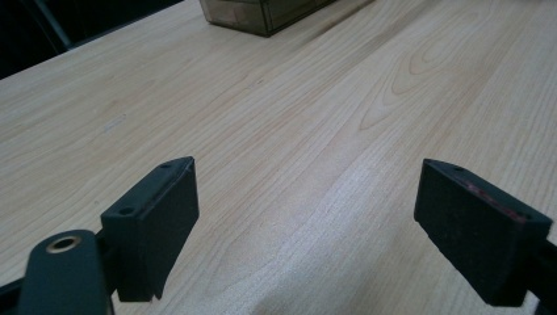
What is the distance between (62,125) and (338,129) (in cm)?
24.7

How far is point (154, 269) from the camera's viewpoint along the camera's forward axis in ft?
0.224

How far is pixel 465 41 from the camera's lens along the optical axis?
0.780 ft

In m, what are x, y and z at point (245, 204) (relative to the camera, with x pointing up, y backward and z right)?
(-0.025, -0.157, -0.018)

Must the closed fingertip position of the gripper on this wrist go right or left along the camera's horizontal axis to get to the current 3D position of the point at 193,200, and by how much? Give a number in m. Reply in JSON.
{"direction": "left", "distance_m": 0.037}

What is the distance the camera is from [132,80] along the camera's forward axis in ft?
0.987

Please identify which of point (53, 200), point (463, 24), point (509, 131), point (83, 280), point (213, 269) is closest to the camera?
point (83, 280)

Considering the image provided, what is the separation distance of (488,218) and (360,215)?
7.4cm

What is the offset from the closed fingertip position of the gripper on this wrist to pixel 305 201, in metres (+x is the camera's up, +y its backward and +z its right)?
(-0.016, -0.037, 0.005)

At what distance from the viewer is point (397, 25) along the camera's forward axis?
28.4 cm

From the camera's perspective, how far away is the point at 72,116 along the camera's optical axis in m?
0.268

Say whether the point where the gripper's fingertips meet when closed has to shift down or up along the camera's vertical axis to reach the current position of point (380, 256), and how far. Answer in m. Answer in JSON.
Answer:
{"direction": "down", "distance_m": 0.035}

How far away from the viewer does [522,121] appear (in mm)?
163

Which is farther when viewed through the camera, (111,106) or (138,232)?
(111,106)

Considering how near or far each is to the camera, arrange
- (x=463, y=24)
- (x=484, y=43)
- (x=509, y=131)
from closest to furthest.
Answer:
(x=509, y=131) < (x=484, y=43) < (x=463, y=24)

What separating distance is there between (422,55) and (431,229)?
193 mm

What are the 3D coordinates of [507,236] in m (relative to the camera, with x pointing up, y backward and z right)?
(-0.017, -0.062, 0.050)

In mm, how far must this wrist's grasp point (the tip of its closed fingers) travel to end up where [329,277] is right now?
46

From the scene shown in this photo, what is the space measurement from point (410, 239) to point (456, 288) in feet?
0.079

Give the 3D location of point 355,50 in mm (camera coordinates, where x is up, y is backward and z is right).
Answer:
(99, -261, 70)

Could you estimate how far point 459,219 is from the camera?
0.077 metres

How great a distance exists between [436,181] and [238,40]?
301mm

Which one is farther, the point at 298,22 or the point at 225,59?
the point at 298,22

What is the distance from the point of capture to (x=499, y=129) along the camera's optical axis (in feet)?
0.531

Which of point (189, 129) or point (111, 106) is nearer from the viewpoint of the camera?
point (189, 129)

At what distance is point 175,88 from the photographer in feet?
0.887

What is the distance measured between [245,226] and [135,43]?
13.86 inches
